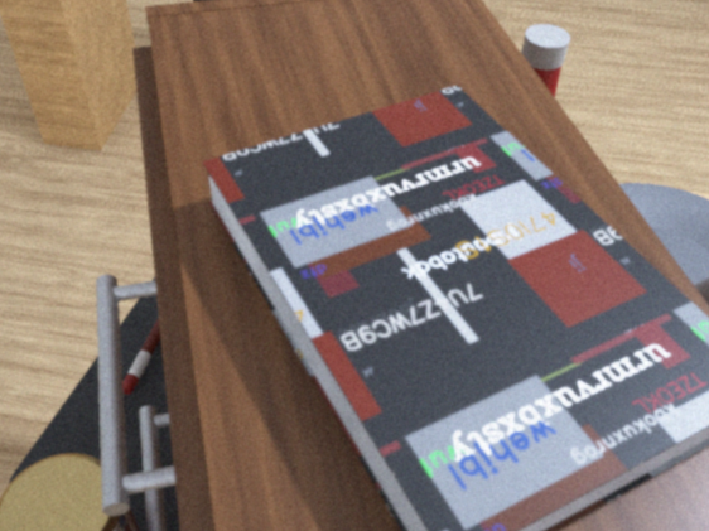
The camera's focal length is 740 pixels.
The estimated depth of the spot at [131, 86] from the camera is one hundred eighty-nine centimetres.
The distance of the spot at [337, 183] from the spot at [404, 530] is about fourteen centimetres.
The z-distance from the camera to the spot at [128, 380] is fifty-seven centimetres.
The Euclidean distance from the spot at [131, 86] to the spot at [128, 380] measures one hundred forty-nine centimetres.
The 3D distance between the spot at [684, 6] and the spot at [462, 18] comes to two hundred twenty-three centimetres.
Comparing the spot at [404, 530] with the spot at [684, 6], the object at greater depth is the spot at [684, 6].
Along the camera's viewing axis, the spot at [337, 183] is thirty centimetres out.
